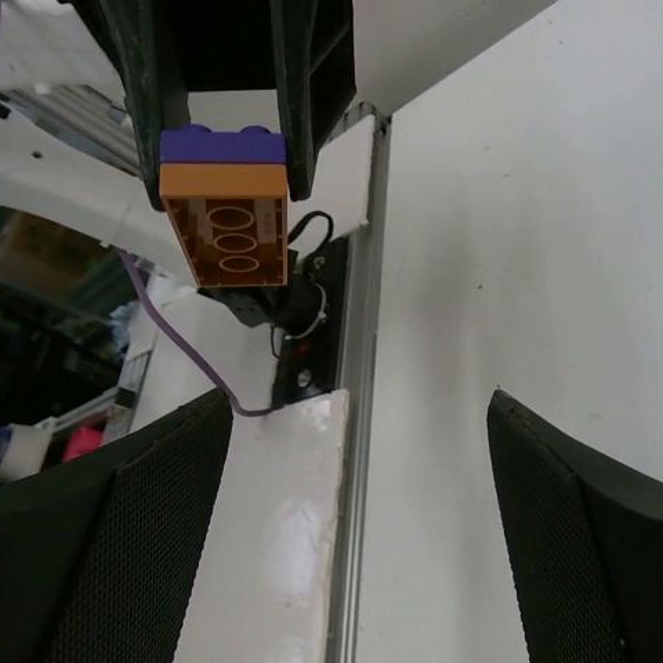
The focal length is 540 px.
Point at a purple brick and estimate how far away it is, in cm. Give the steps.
Position in the image: (192, 144)
Edges: (160, 143), (283, 145)
Span in the image = sqrt((283 - 160)^2 + (145 - 143)^2) = 123 px
Physical span: about 3.1 cm
Distance = focal length * physical span / span in the image = 540 * 3.1 / 123 = 13.6 cm
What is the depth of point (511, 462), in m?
0.123
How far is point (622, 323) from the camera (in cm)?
36.8
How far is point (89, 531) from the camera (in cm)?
7.7
